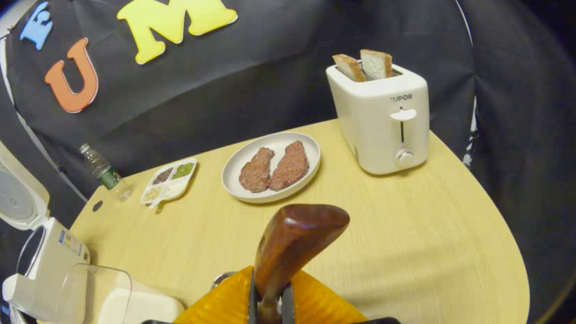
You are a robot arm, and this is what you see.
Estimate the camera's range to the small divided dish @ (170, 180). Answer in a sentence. The z-distance from the camera to the small divided dish @ (170, 180) is 516 mm.
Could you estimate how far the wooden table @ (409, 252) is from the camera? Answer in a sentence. In camera coordinates, the wooden table @ (409, 252) has a depth of 224 mm.
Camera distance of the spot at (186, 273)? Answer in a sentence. The spot at (186, 273) appears at a camera distance of 282 mm.
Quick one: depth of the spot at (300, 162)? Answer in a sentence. From where the picture was taken, the spot at (300, 162) is about 418 mm away.
